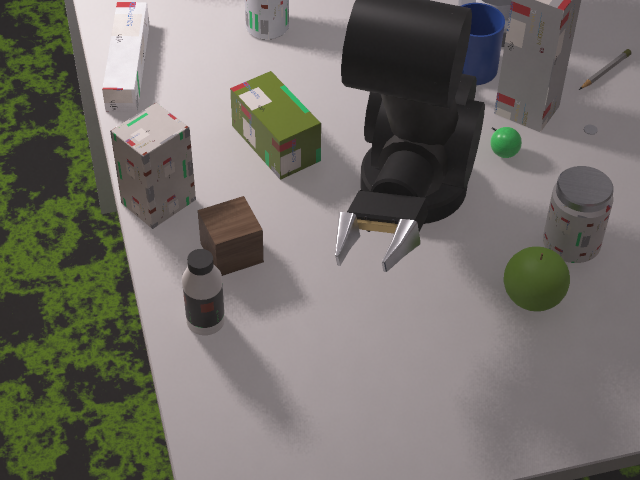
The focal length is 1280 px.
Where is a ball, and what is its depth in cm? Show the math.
Pixel: (506, 142)
Edge pixels: (495, 131), (516, 152)
Span in pixels = sqrt((516 - 495)^2 + (152 - 131)^2) = 30 px
Physical span ≈ 4.1 cm
Depth = focal length * physical span / span in pixels = 1280 * 4.1 / 30 = 174.9 cm
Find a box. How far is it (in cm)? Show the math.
Pixel: (126, 57)
Edge pixels: (108, 54), (144, 59)
Span in pixels = sqrt((144 - 108)^2 + (59 - 54)^2) = 36 px
Physical span ≈ 5.1 cm
Depth = focal length * physical span / span in pixels = 1280 * 5.1 / 36 = 181.3 cm
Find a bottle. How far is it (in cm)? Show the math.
Pixel: (203, 293)
Edge pixels: (183, 294), (222, 290)
Span in pixels = sqrt((222 - 183)^2 + (294 - 290)^2) = 39 px
Physical span ≈ 4.6 cm
Depth = focal length * physical span / span in pixels = 1280 * 4.6 / 39 = 151.0 cm
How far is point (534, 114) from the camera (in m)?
1.785
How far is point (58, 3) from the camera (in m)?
3.084
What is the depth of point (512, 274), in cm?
155.5
